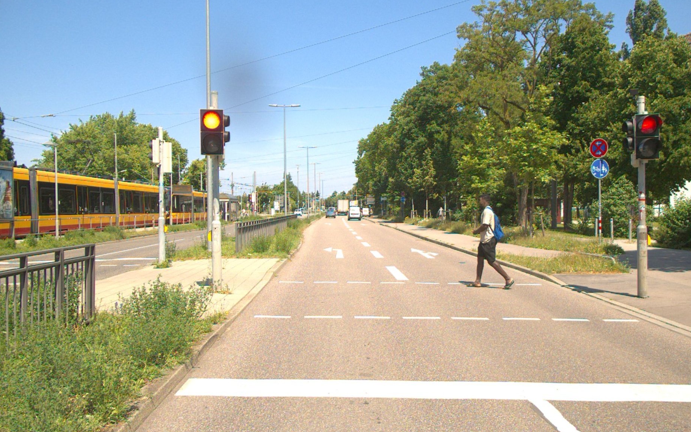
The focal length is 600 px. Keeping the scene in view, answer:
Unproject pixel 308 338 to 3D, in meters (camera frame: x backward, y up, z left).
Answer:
(-7.25, -1.39, 0.44)

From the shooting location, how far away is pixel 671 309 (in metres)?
9.30

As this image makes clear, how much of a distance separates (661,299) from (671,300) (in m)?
0.17

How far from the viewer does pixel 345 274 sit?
1393 centimetres

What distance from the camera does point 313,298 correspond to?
10.2 meters

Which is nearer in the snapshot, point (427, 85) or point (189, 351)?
point (189, 351)

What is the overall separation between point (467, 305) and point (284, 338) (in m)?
3.73

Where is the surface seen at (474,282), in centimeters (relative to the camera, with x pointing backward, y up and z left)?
(-1214, -128, -260)

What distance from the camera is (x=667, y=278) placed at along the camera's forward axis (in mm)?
12362

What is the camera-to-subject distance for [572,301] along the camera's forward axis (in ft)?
33.4

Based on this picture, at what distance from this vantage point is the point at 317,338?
7.23 metres

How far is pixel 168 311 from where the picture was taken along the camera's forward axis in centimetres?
605

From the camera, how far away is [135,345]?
5.15 meters

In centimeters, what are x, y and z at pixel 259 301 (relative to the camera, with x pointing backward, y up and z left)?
(-998, -133, 142)

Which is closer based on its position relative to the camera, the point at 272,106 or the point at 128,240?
the point at 128,240

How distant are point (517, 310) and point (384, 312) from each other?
207 centimetres

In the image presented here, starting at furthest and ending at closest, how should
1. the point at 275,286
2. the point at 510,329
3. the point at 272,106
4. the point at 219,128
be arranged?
1. the point at 272,106
2. the point at 275,286
3. the point at 219,128
4. the point at 510,329

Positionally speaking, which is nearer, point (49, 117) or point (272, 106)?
point (49, 117)

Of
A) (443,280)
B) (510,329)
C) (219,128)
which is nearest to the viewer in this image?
(510,329)

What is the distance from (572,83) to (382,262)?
2797cm

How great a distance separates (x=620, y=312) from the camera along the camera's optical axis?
9.11 meters

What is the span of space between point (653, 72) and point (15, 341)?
1304 inches

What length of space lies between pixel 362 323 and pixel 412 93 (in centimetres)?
5858
